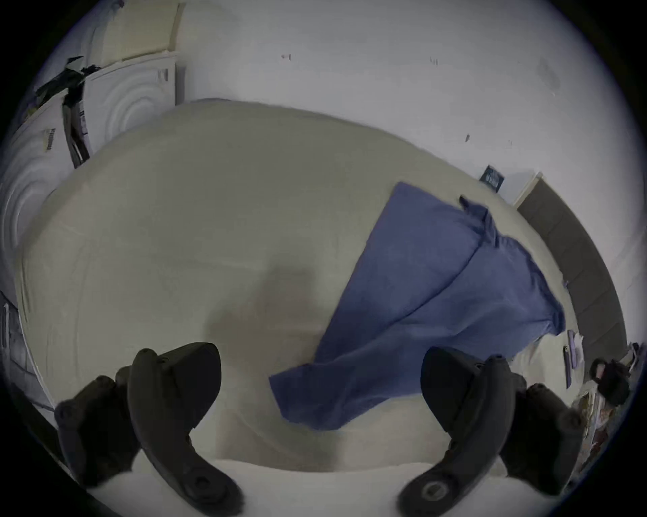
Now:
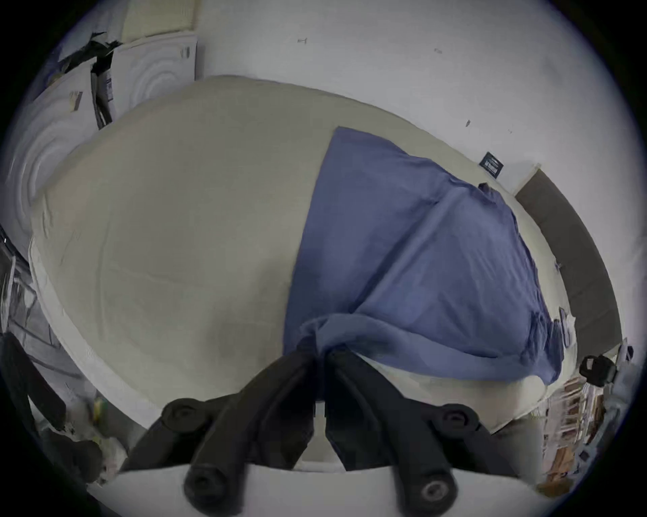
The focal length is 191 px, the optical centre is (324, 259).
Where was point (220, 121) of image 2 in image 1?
[182, 173]
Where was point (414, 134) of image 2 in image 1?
[414, 156]
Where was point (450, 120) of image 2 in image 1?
[449, 134]
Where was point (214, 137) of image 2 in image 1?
[170, 204]
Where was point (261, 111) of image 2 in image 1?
[233, 151]
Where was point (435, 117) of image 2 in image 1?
[433, 132]
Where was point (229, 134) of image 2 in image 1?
[188, 198]
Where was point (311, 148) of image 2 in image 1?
[292, 215]
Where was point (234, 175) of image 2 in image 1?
[190, 283]
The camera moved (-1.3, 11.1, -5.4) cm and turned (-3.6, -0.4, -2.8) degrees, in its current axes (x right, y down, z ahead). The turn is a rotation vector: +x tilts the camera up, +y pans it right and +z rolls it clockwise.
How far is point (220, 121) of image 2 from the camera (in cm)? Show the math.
Same point in image 1: (182, 173)
Lens distortion: too large to triangulate
Depth ≈ 28.0 cm
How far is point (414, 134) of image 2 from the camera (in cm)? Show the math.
Same point in image 1: (414, 156)
Lens distortion: too large to triangulate
Depth ≈ 59.2 cm
